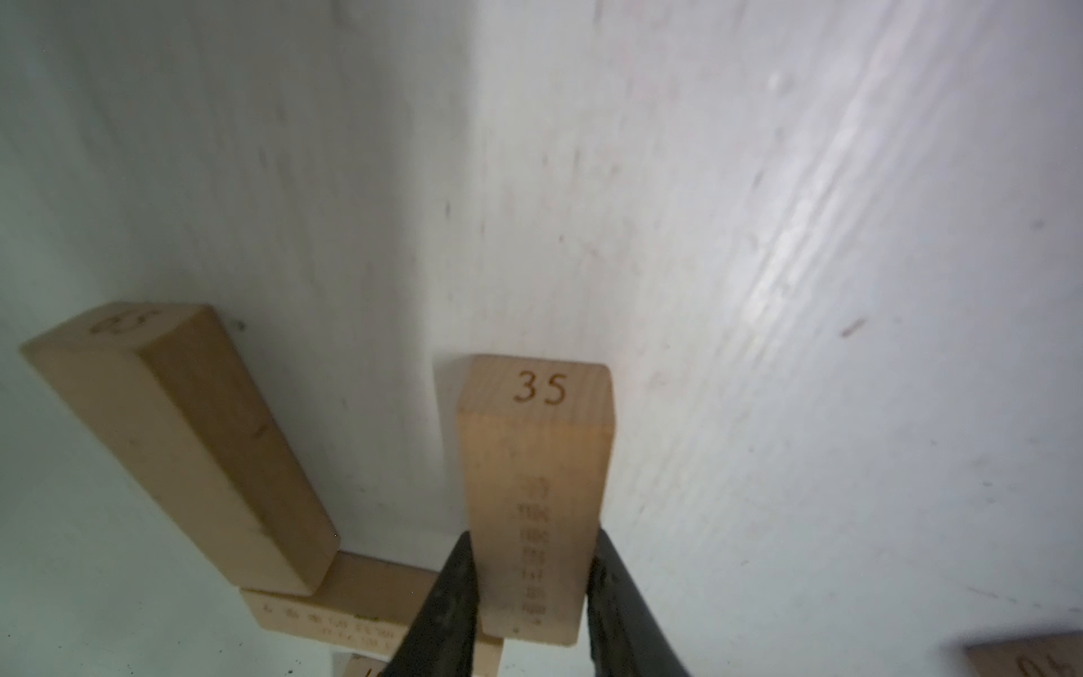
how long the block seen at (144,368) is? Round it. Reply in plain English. I'd put the block seen at (144,368) at 7 cm.
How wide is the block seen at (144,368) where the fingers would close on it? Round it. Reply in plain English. About 3 cm.
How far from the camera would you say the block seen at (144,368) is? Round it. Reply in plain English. 6 cm, roughly.
